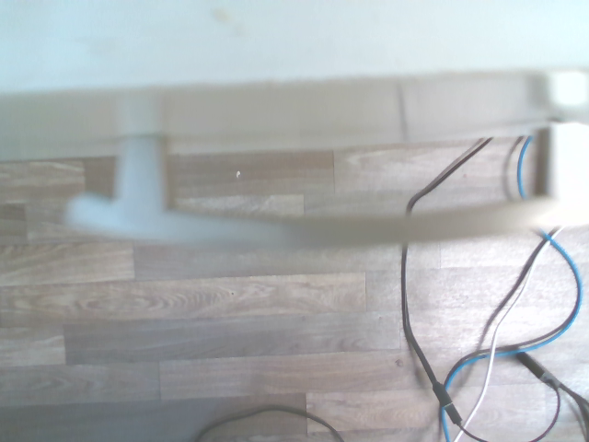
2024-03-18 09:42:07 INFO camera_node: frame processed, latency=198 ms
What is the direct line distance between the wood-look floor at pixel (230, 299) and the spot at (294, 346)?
0.13 metres
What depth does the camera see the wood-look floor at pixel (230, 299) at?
0.90 metres
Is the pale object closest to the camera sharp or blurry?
Blurry and out of focus
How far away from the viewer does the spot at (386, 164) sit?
0.89 metres
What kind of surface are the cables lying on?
A wood-look plank floor
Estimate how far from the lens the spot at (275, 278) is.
0.90 metres
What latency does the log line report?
The log line reports a latency of 198 ms.
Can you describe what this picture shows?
A blurry pale surface with a curved bar below it is seen close up, with black, white and blue cables lying on a wood-look floor beyond.
